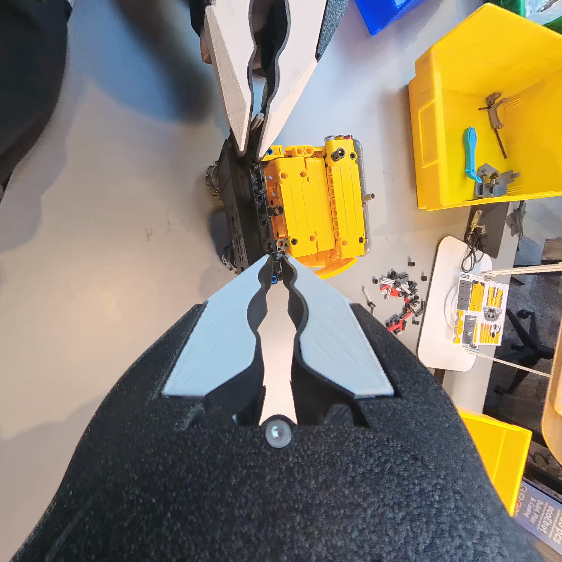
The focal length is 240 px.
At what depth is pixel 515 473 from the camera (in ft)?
1.12

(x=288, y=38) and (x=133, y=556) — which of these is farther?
(x=288, y=38)

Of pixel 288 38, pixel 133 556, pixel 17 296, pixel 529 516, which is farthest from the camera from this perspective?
pixel 529 516

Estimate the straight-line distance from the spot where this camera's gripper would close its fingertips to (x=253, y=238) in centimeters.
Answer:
3.6

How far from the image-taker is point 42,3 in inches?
6.99

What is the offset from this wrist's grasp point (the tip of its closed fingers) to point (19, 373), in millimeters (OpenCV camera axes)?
(-218, 91, 43)

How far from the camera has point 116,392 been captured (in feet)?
0.21

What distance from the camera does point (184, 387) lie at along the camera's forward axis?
6.5 centimetres

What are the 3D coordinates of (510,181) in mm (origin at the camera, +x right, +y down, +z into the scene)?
(438, -190, 451)

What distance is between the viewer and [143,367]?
70 mm

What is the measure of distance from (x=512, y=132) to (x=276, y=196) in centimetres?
56.3

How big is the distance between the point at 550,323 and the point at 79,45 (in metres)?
3.09

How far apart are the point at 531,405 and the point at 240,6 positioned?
2917 mm

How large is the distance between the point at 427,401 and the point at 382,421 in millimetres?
15

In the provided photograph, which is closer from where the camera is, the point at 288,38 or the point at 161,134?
the point at 288,38

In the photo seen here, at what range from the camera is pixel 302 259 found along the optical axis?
19.8 cm

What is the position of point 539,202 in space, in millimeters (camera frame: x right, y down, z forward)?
(2073, -632, 1890)

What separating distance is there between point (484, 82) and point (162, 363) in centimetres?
59.6

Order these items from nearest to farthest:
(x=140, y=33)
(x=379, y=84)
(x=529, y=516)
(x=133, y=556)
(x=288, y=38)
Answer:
(x=133, y=556)
(x=288, y=38)
(x=140, y=33)
(x=379, y=84)
(x=529, y=516)

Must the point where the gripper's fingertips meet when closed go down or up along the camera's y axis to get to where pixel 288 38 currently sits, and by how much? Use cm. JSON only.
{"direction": "up", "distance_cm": 12.1}

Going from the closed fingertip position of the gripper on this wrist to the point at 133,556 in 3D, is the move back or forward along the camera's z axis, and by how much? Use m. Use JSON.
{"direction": "back", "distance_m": 0.116}

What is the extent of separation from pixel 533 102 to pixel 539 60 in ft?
0.28

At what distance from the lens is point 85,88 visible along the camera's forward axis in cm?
20.5

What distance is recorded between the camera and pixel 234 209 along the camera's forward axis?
0.607ft

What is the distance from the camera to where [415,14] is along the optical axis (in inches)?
13.89

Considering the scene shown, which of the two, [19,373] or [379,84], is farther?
[379,84]

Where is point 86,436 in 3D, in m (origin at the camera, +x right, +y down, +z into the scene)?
(-0.045, 0.036, 0.054)
